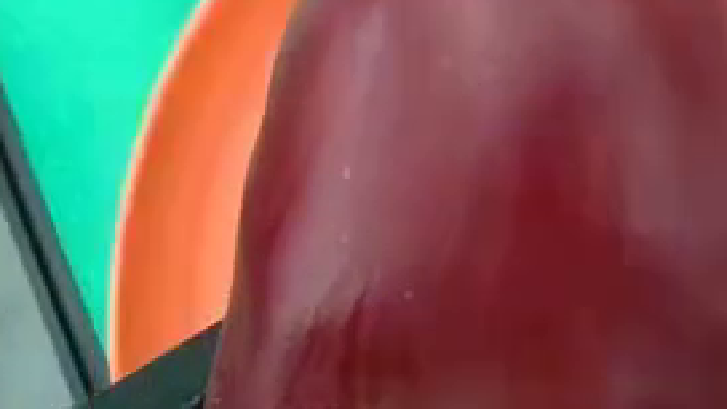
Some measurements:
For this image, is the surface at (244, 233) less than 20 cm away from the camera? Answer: yes
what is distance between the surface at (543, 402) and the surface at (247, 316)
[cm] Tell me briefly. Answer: About 2.4 cm, straight-line.
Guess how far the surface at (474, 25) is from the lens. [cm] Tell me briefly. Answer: I'd say 6.0 cm.
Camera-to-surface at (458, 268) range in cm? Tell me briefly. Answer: 6.0 cm.
